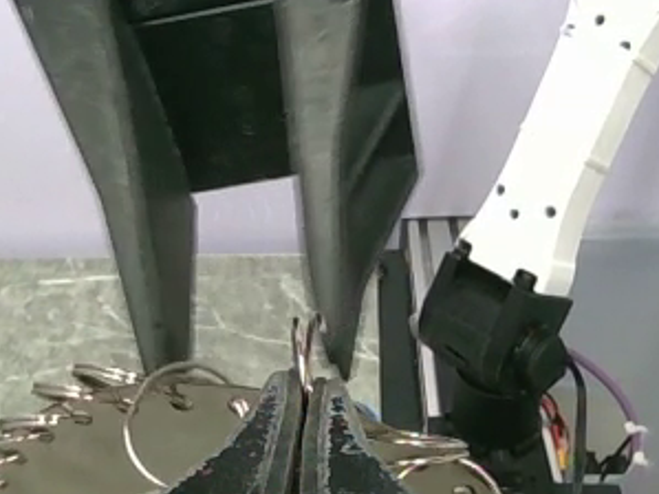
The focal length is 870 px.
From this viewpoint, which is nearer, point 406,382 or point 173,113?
point 173,113

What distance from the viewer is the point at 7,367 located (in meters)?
0.696

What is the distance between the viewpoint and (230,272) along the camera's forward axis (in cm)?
79.6

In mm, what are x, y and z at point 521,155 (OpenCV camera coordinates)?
(113, -54, 511)

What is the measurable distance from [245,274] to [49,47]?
0.619 metres

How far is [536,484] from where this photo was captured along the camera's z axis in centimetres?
56.4

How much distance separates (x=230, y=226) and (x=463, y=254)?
0.366 m

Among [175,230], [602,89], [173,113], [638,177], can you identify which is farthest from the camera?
[638,177]

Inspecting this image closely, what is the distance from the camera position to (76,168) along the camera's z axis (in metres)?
0.830

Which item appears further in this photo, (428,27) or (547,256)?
(428,27)

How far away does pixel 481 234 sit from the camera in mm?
523

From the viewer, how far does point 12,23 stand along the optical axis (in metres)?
0.753

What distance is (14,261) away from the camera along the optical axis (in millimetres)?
820

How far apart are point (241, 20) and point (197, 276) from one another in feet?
1.972

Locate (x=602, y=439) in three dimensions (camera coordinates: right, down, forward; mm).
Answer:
(195, 138, 606)

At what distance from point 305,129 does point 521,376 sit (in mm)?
382

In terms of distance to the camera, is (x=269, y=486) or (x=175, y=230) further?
(x=175, y=230)

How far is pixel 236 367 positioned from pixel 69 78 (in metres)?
0.528

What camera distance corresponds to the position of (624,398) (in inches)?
24.88

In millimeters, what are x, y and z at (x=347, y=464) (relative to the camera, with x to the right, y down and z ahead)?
(2, 26, 102)

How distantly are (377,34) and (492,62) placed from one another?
1.961 ft

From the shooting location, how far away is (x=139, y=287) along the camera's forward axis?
171 mm

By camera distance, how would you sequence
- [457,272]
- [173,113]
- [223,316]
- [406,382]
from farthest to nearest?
[223,316] > [406,382] > [457,272] > [173,113]
